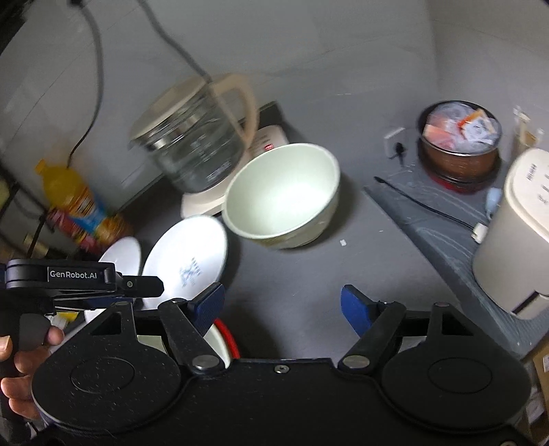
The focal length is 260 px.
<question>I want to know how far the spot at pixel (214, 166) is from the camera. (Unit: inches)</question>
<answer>about 14.5 in</answer>
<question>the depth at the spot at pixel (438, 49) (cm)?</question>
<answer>about 51.4 cm</answer>
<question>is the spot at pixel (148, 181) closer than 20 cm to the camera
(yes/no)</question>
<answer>no</answer>
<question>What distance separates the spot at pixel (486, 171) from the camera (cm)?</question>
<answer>about 45.1 cm</answer>
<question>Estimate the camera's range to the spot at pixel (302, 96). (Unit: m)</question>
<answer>about 0.528 m</answer>
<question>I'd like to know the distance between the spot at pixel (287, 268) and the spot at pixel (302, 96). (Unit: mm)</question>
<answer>about 409 mm</answer>
